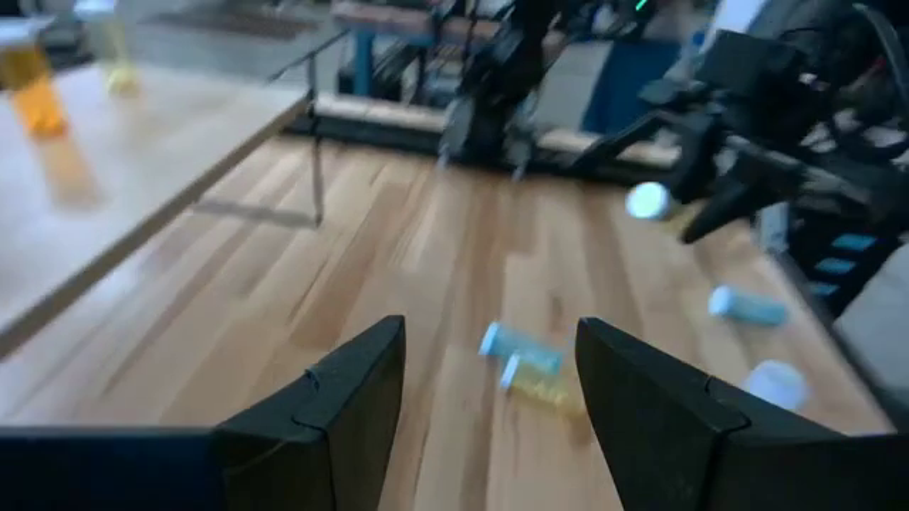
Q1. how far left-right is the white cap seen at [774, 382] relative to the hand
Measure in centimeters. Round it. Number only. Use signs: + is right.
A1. 20

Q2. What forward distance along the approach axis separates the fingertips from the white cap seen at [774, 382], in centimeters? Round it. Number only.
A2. 16

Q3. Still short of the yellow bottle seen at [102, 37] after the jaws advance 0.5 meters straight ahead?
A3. Nope

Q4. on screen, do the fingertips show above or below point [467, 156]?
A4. Below

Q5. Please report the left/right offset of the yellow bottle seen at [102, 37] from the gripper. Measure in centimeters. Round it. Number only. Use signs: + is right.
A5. -29

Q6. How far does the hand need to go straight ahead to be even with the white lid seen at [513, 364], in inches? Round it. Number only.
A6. 8

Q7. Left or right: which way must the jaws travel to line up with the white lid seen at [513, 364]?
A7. right

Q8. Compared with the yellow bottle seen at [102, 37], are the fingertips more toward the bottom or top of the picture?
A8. Bottom

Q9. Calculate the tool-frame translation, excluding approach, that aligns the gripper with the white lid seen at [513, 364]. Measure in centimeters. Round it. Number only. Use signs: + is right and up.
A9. (3, -14)

